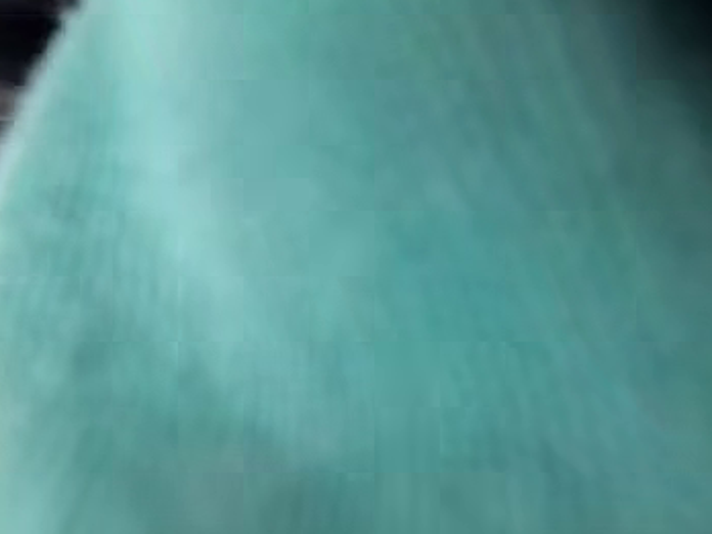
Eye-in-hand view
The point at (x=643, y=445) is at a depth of 6.1 centimetres.
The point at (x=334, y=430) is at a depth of 6.8 centimetres.
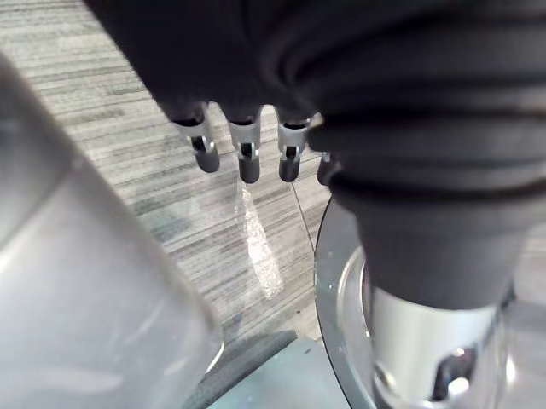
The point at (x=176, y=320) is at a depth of 9.9 centimetres.
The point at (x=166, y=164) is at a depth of 49.1 centimetres.
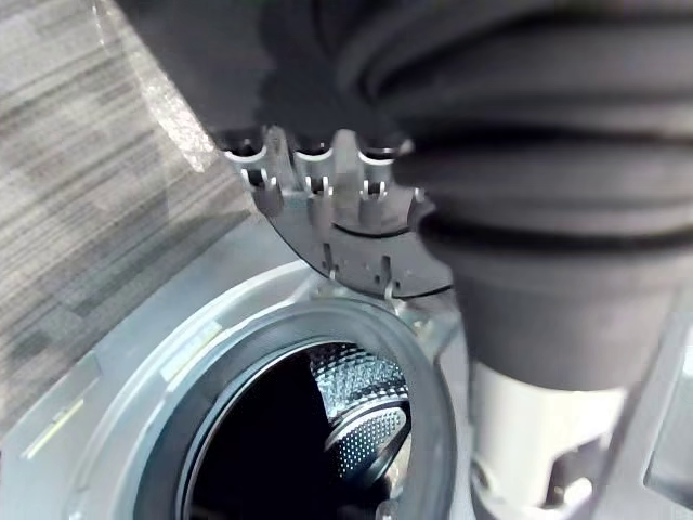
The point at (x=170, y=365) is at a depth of 44.1 centimetres.
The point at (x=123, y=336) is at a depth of 52.5 centimetres.
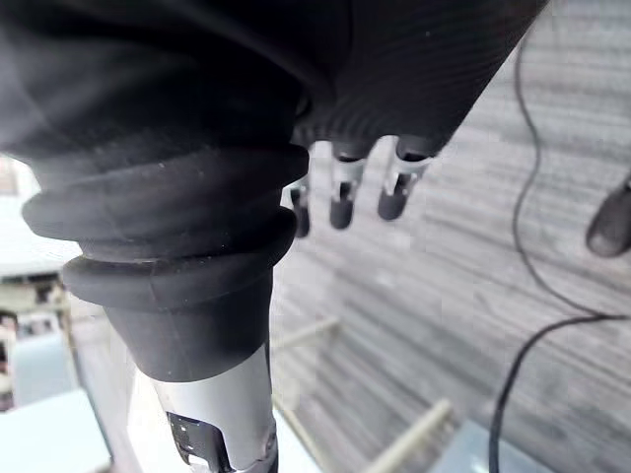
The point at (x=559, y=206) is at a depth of 53.1 centimetres.
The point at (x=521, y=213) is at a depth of 56.9 centimetres.
